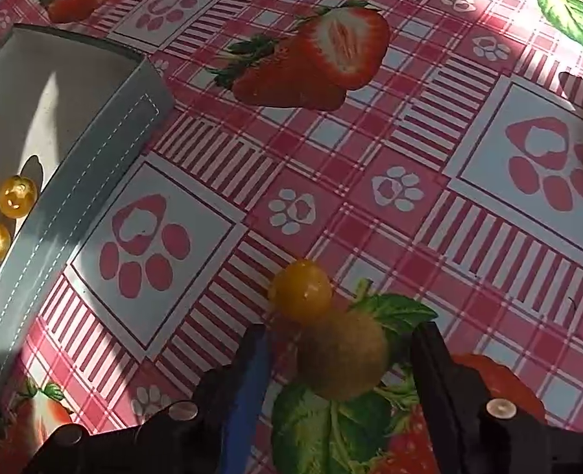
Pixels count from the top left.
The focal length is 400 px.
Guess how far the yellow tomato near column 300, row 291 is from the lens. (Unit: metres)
0.12
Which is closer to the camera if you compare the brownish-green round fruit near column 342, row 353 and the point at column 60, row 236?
brownish-green round fruit near column 342, row 353
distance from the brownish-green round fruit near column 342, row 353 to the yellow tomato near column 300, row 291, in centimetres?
2
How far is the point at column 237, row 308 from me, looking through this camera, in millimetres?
144
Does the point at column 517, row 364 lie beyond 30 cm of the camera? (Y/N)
N
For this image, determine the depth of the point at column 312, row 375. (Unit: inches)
5
